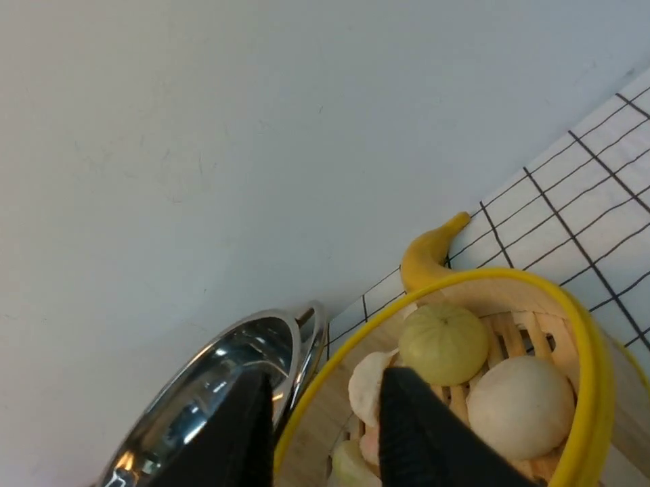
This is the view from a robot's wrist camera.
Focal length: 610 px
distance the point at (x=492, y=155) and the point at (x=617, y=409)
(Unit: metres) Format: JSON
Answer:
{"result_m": 0.345}
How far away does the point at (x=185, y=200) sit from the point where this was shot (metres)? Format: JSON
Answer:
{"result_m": 0.577}
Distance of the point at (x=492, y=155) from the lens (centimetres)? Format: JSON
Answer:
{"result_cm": 57.0}
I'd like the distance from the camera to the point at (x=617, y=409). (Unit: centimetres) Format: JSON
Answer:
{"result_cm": 26.1}
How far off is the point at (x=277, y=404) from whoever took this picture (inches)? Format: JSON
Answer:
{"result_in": 16.3}
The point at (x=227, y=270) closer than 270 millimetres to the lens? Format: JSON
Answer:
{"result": false}
